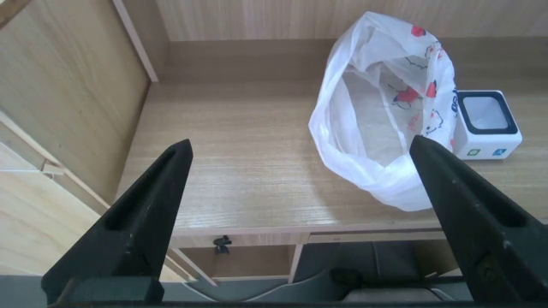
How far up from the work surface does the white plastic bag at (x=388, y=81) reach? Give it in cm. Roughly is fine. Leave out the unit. 14
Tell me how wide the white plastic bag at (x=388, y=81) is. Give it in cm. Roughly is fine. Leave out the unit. 22
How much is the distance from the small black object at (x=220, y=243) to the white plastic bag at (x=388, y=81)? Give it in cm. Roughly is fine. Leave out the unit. 47
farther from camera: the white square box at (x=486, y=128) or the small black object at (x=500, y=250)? white square box
